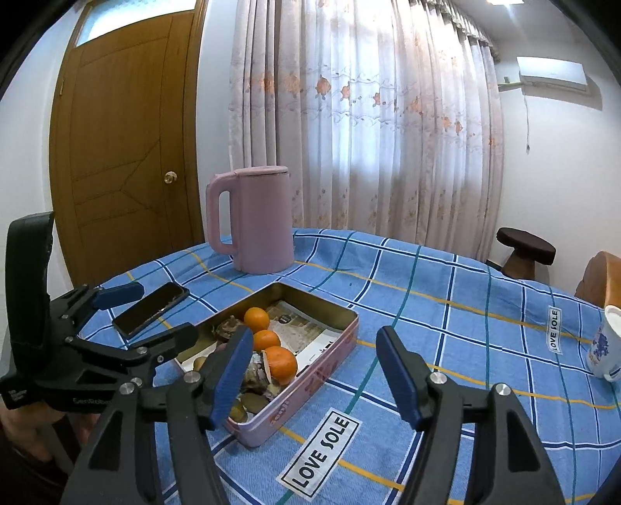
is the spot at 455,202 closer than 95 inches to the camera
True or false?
true
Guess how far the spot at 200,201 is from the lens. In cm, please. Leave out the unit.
101.7
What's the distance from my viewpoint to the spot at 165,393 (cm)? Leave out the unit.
6.7
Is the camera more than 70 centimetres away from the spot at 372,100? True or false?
true
